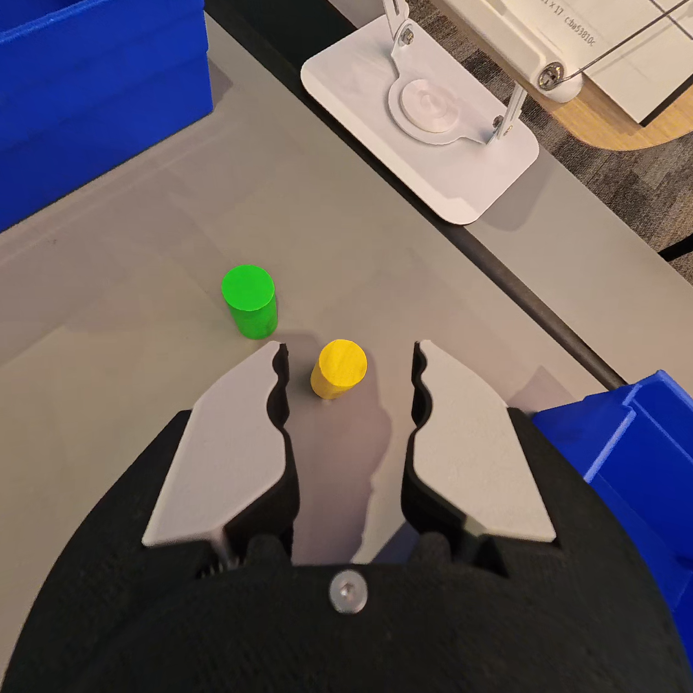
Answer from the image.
What's the depth of the surface at [153, 501] in this frame? (in millimetres) Answer: 67 mm
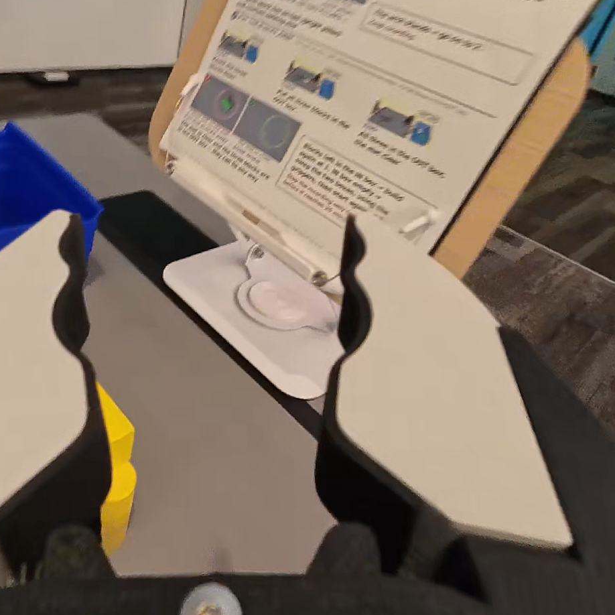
What's the depth of the surface at [304, 293] in this frame? (in millimetres) Answer: 623 mm
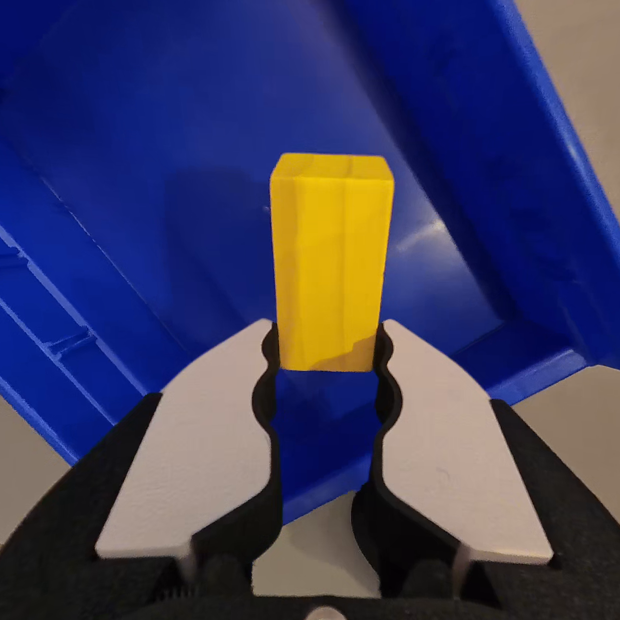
What's the depth of the surface at [115, 13] in this frame? (in millimetres) Answer: 221 mm
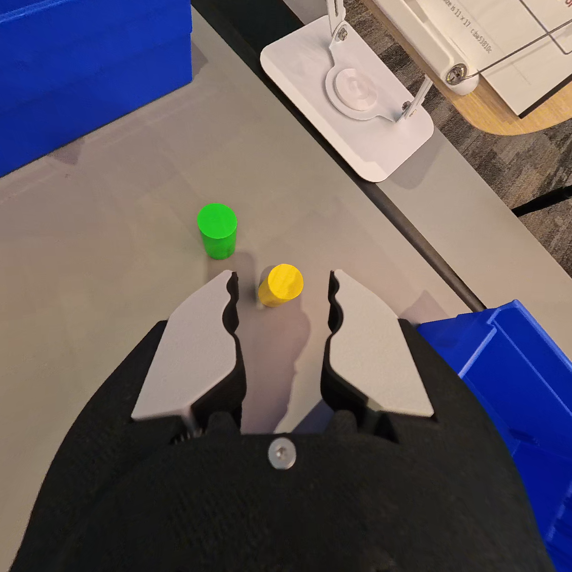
What's the depth of the surface at [149, 354] in this frame? (in millimetres) Answer: 78 mm
